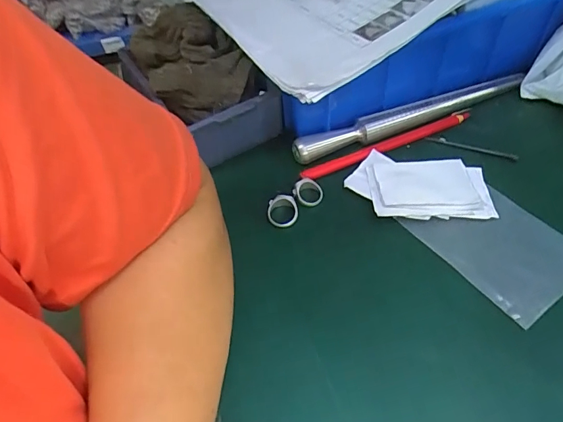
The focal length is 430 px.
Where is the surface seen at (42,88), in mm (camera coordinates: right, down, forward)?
(-87, -45, 156)

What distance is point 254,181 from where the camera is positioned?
360 mm

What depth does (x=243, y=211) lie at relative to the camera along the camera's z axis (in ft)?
1.123

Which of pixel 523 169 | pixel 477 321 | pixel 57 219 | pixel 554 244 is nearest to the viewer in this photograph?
pixel 57 219

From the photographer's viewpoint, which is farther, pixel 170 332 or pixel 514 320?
pixel 514 320

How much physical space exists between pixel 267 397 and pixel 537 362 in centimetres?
16.0

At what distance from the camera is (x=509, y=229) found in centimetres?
30.9

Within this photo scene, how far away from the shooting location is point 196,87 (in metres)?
0.369

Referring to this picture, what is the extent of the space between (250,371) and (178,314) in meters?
0.070

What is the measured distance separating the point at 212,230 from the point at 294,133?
0.498 ft

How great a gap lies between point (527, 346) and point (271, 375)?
155 mm

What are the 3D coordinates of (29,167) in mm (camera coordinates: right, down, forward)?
(-91, -16, 155)

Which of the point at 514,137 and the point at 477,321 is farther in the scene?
the point at 514,137

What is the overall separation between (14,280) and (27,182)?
0.126 feet

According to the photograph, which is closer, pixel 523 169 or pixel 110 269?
pixel 110 269

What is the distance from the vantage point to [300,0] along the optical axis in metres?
0.372

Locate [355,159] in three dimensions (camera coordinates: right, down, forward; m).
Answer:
(0.062, -0.043, 0.359)

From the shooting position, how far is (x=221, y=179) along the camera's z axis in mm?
365

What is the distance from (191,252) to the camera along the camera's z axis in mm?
236

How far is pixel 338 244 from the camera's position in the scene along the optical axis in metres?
0.318

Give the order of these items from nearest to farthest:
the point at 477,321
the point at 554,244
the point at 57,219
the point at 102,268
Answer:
the point at 57,219 < the point at 102,268 < the point at 477,321 < the point at 554,244

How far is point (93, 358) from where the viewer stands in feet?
0.701
